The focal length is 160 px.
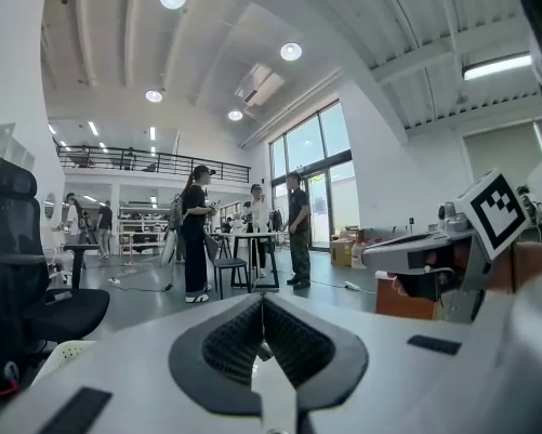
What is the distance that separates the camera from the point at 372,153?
10.593 ft

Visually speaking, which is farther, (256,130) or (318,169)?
(256,130)

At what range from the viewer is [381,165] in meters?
3.117

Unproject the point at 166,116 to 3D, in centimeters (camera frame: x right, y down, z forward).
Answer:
(-394.4, -384.6, 486.4)

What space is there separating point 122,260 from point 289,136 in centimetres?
654.9

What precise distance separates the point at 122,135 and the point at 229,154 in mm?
4345

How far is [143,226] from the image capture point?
459.0 centimetres

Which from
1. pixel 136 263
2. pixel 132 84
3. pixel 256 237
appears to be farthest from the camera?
pixel 132 84

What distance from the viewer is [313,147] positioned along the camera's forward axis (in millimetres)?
4828

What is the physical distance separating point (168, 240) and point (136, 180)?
446.8 centimetres

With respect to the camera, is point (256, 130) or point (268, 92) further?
point (256, 130)

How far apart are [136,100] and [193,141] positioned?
2751 mm

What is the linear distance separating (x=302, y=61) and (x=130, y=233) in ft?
24.420

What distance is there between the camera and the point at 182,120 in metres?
5.257

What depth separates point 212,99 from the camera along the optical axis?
5.092m

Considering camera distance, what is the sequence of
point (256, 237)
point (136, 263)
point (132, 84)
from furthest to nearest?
point (132, 84) → point (136, 263) → point (256, 237)

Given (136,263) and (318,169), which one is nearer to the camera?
(136,263)

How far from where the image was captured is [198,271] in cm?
167.4

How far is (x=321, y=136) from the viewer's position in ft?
14.805

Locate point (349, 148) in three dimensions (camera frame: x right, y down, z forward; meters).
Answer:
(2.039, -1.719, 3.807)

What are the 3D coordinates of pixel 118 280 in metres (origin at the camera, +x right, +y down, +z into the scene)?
(-2.351, 1.035, 1.854)

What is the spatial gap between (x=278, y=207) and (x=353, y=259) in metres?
3.559

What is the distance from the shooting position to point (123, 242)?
160.95 inches
